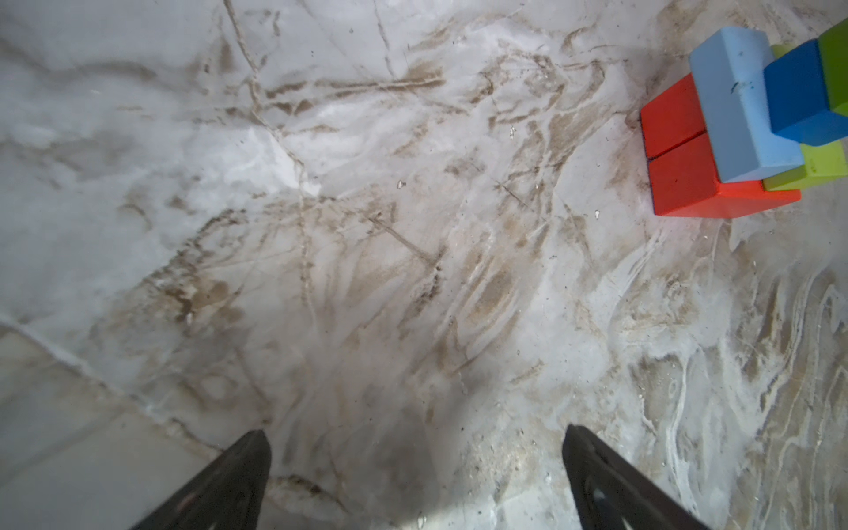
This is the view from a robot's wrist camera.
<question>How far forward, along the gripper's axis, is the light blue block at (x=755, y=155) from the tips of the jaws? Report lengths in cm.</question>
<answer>7.1 cm</answer>
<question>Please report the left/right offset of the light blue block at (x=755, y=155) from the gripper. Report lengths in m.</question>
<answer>Right: 0.143 m</answer>
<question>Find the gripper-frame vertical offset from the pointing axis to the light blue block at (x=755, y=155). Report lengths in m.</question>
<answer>Up: 0.075 m</answer>
